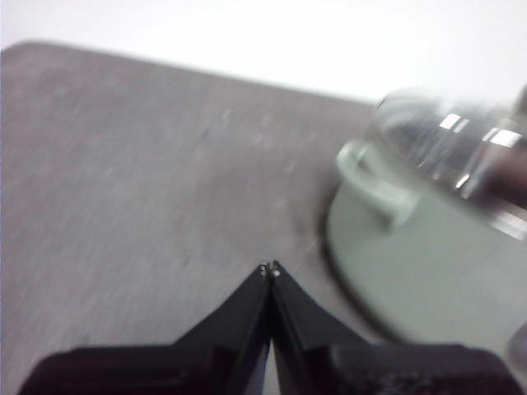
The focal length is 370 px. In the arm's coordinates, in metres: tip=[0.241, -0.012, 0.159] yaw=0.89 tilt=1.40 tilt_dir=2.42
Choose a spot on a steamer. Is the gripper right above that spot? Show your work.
Steamer: at (428, 271)
Spot straight below the gripper: below the image
Gap right in the image ≈ 0.120 m
Gap up in the image ≈ 0.091 m
Image right, in the arm's axes = (cos(yaw), sin(yaw)) = (cos(0.89), sin(0.89)) = (0.629, 0.777)
Image up, in the arm's axes = (-sin(yaw), cos(yaw)) = (-0.777, 0.629)
Move = gap right * image right + gap up * image up = 0.120 * (0.629, 0.777) + 0.091 * (-0.777, 0.629) = (0.005, 0.150) m
New position = tip + move = (0.241, -0.012) + (0.005, 0.150) = (0.246, 0.138) m
Distance to move = sqrt(0.005^2 + 0.150^2) = 0.150 m
Lined up (within 0.02 m)? 0.150 >= 0.02, so no
